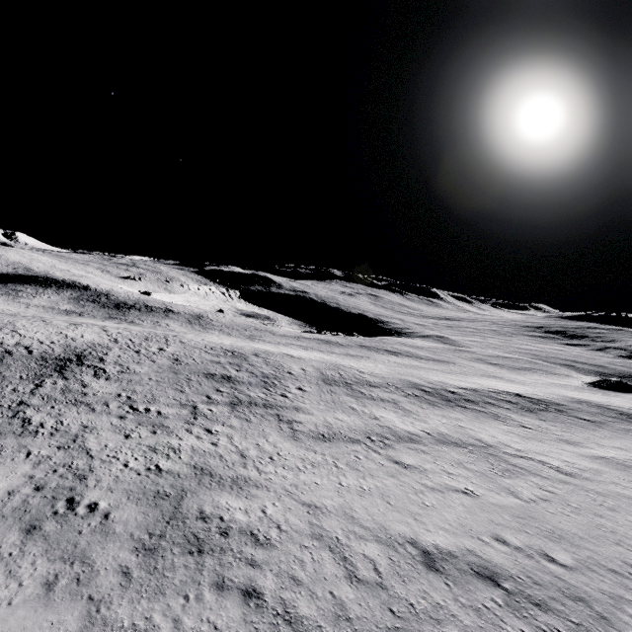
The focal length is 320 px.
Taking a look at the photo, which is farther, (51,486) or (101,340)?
(101,340)

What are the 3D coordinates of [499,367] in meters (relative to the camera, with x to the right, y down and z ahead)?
(45.25, 12.81, 78.06)

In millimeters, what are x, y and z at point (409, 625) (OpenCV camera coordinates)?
(2662, 8832, 9016)

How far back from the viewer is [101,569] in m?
10.3

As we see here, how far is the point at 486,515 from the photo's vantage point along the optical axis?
14812 mm

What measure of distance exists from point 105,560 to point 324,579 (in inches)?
291

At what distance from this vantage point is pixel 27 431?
19.2m

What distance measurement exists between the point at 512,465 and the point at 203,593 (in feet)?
66.7

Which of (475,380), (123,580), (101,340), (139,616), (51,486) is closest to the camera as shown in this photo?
(139,616)

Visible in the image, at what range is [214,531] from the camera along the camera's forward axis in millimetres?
12359

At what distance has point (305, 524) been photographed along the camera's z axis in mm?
13156

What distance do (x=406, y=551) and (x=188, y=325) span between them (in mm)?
76854

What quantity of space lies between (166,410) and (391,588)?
65.4ft

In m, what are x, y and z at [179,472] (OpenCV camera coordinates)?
(-7.18, 8.21, 16.58)

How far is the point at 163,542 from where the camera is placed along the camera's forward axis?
1162 centimetres

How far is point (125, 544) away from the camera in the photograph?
37.4 ft

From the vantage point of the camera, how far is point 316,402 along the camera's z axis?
1205 inches

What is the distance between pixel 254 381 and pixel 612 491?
28915mm

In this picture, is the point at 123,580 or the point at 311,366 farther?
the point at 311,366

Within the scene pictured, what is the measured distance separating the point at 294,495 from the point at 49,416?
59.1ft

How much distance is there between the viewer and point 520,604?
9.98 metres

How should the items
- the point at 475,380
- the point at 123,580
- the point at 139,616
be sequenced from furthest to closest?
the point at 475,380, the point at 123,580, the point at 139,616

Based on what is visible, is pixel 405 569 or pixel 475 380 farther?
pixel 475 380
